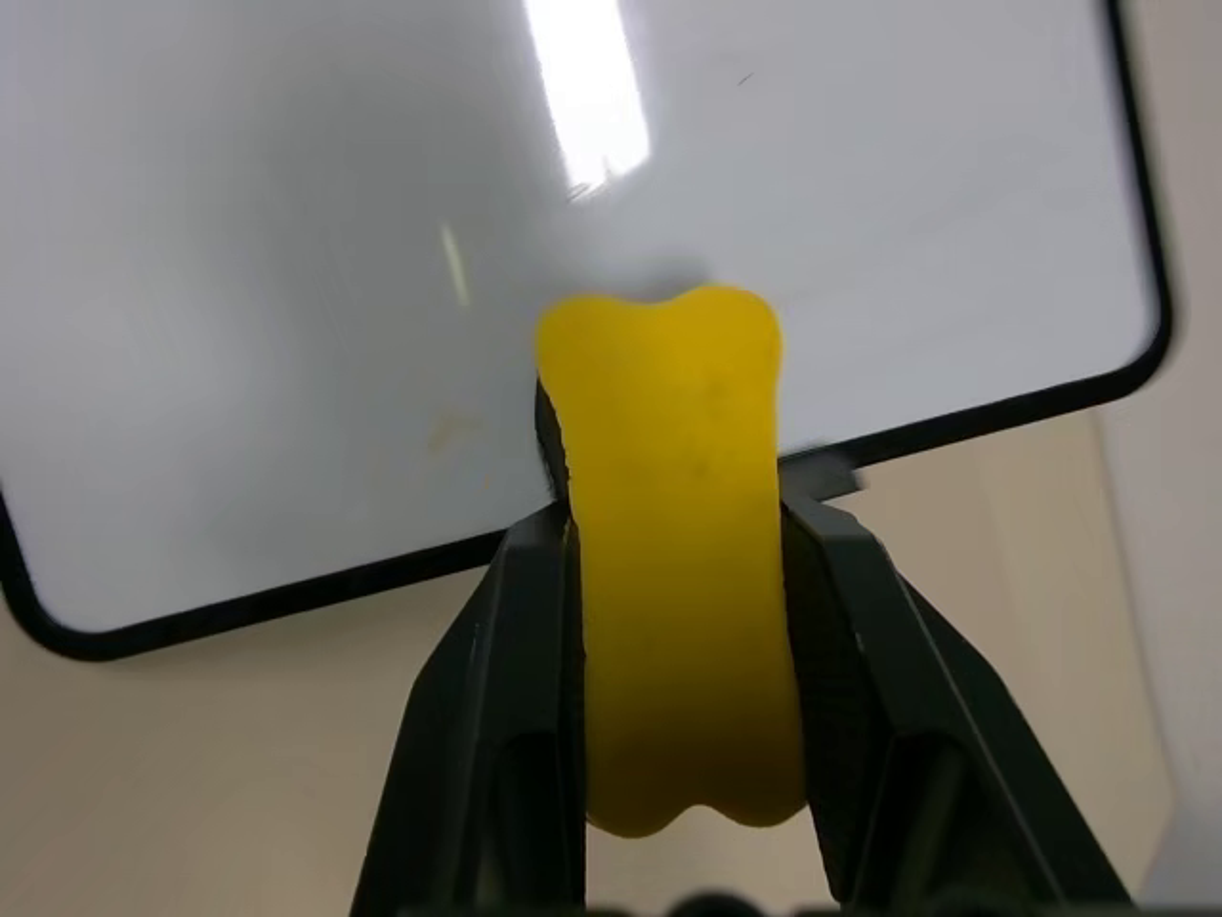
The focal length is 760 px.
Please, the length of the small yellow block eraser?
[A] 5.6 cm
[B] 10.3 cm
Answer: A
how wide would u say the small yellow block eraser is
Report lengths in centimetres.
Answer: 2.2 cm
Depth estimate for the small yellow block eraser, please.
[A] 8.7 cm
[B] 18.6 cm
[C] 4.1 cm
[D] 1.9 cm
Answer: A
